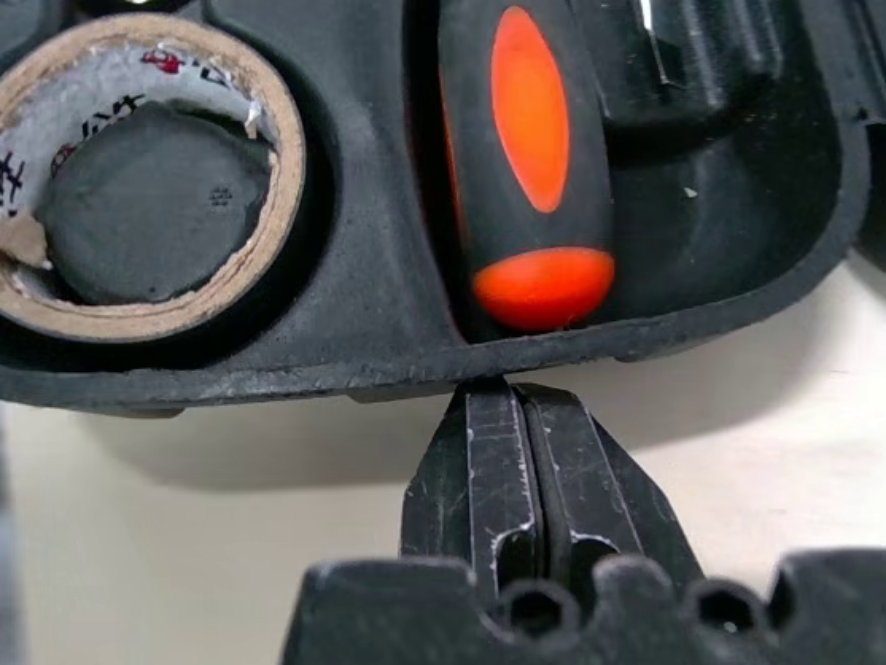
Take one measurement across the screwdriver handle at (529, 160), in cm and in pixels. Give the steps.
Physical size ≈ 2.5 cm
Endpoints: (452, 171), (605, 151)
Apparent size = √((605 - 452)² + (171 - 151)²) = 154 px
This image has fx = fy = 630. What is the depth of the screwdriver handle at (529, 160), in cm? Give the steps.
Distance = focal length · physical size / apparent size = 630 · 2.5 / 154 = 10.2 cm
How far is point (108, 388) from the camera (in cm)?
8.1
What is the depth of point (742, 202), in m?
0.118
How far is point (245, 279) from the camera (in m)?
0.093
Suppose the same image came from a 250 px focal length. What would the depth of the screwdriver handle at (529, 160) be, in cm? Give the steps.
Distance = focal length · physical size / apparent size = 250 · 2.5 / 154 = 4.1 cm
